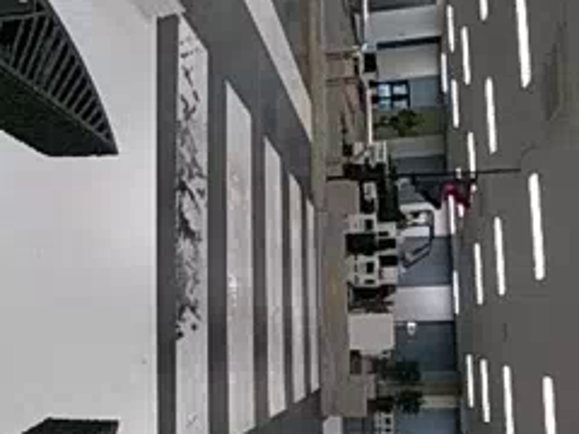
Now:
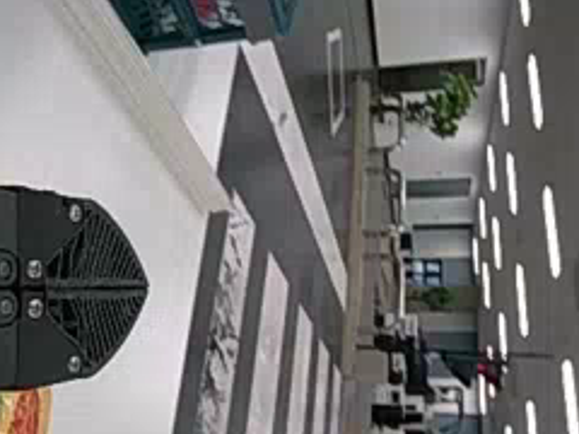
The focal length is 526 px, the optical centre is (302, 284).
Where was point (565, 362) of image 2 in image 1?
[533, 175]
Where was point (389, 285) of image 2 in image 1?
[355, 112]
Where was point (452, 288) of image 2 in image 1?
[420, 110]
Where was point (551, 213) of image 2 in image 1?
[523, 14]
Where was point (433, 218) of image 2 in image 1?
[398, 33]
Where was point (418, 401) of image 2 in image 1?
[390, 227]
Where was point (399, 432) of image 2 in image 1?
[373, 258]
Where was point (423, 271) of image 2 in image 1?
[390, 94]
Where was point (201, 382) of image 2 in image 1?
[175, 223]
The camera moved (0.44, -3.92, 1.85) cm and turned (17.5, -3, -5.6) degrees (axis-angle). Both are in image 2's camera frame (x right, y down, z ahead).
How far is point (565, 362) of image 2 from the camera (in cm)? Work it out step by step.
Same point in image 1: (533, 175)
Lens distortion: small
With the camera's turn undone = (533, 175) rotated by (-17.5, 3, 5.6) degrees = (566, 361)
Parallax in x = 566 - 565 = 1 px, too small to triangulate
Estimated depth ≈ 613.3 cm
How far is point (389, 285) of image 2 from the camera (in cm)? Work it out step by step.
Same point in image 1: (355, 112)
Lens distortion: small
With the camera's turn undone = (355, 112) rotated by (-17.5, 3, 5.6) degrees = (388, 285)
Parallax in x = 388 - 389 = -1 px, too small to triangulate
Estimated depth ≈ 1084.0 cm
